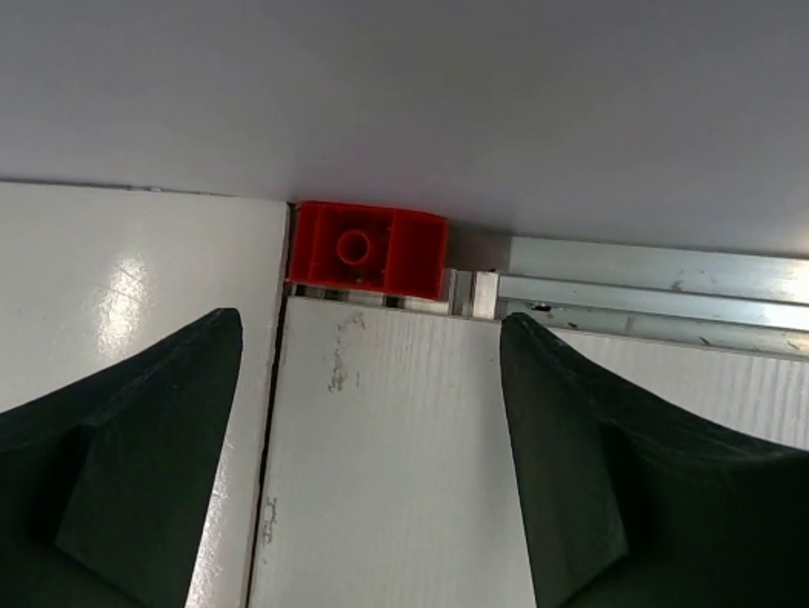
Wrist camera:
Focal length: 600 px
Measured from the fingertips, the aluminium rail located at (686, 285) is 163 mm away.
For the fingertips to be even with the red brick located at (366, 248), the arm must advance 71 mm.
